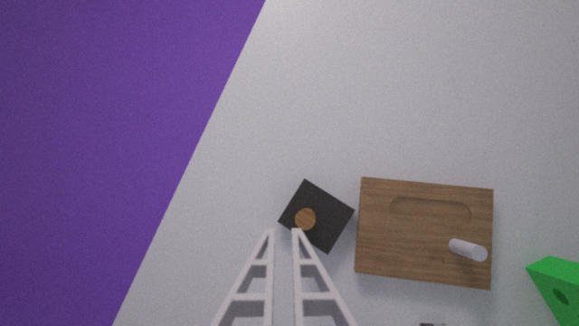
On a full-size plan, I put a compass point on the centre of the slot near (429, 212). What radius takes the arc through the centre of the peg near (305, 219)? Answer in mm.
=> 187 mm
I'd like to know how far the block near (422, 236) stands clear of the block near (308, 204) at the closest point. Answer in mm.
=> 7 mm
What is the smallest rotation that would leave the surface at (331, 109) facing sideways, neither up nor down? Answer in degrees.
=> 90°
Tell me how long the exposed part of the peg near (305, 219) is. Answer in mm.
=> 45 mm
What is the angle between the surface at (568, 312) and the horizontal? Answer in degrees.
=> 90°
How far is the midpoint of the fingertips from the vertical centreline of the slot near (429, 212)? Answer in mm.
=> 184 mm
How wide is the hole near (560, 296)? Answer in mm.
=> 22 mm
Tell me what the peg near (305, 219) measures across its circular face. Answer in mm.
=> 29 mm
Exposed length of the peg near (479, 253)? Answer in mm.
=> 67 mm
